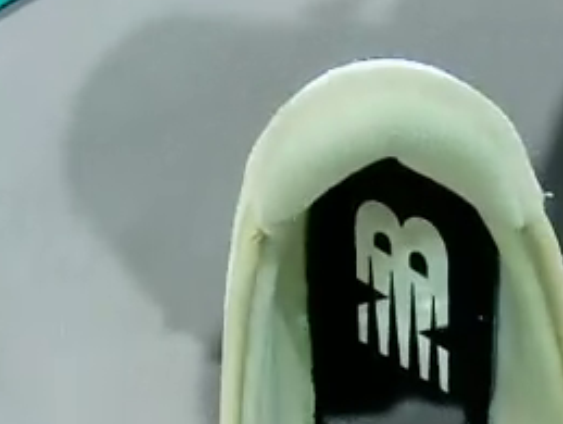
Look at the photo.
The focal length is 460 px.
what is distance of the point at 138,340 to the camera

about 7.7 inches

From the viewpoint of this shot, is the point at 531,40 under 10 inches away?

yes

Check which of the point at 540,18 and the point at 118,7 is farther from the camera.

the point at 118,7

What's the z-distance of the point at 420,27 from the camera?

about 7.2 inches

